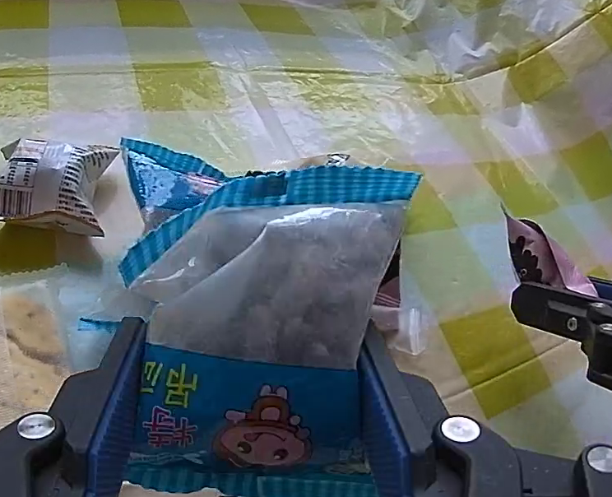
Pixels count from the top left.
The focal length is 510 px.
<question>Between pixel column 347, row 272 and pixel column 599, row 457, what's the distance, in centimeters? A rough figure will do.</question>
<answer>6 cm</answer>
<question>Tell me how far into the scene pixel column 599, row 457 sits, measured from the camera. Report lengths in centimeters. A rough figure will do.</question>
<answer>7 cm</answer>
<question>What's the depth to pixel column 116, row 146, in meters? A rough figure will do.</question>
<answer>0.25 m</answer>
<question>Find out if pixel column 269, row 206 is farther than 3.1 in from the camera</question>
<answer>Yes</answer>
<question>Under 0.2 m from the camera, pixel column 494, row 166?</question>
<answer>No</answer>
